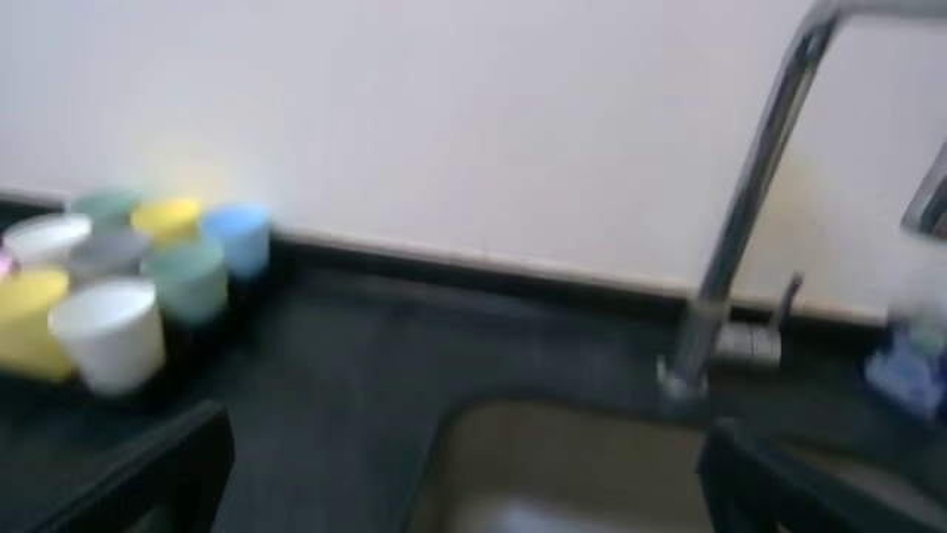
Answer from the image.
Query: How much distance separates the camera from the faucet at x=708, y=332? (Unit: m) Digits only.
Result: 0.43
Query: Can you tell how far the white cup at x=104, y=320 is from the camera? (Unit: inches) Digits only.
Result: 16
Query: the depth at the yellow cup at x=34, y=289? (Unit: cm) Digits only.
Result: 44
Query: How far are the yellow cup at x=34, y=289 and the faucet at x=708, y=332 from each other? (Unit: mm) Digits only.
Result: 610
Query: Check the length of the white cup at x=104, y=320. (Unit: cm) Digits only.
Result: 10
